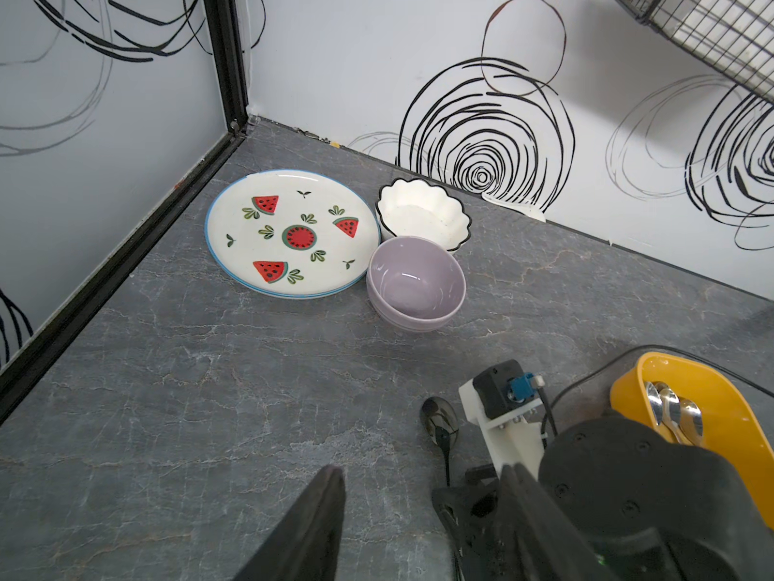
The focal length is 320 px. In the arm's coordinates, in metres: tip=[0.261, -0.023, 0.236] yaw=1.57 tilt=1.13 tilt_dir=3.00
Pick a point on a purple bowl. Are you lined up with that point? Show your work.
Purple bowl: at (415, 281)
Going straight down, the gripper lands at: (341, 527)
Error right in the image ≈ 0.056 m
Error up in the image ≈ 0.242 m
Image right, in the arm's axes = (cos(yaw), sin(yaw)) = (cos(1.57), sin(1.57)) = (0.001, 1.000)
Image up, in the arm's axes = (-sin(yaw), cos(yaw)) = (-1.000, 0.001)
Move = error right × image right + error up × image up = 0.056 × (0.001, 1.000) + 0.242 × (-1.000, 0.001) = (-0.242, 0.056) m
Goal = tip + move = (0.261, -0.023) + (-0.242, 0.056) = (0.019, 0.033) m
Length of the move = √((-0.242)² + 0.056²) = 0.248 m
Lined up (within 0.02 m)? 0.248 ≥ 0.02, so no
